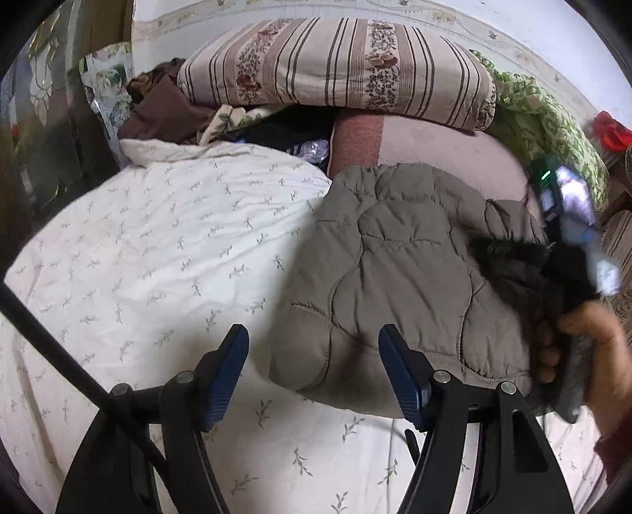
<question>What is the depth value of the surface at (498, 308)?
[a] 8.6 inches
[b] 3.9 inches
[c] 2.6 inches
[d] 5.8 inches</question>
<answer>[d]</answer>
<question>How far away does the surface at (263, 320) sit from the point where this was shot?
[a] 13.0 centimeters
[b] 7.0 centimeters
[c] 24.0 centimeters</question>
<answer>[c]</answer>
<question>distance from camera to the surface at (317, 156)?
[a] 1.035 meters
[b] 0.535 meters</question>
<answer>[b]</answer>
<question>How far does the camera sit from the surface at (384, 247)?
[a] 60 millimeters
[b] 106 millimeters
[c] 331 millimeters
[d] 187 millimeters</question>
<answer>[d]</answer>
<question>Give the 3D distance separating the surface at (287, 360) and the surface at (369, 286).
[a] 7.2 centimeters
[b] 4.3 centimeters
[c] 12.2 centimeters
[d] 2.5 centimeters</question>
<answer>[a]</answer>
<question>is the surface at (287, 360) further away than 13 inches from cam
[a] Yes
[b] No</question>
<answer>[b]</answer>
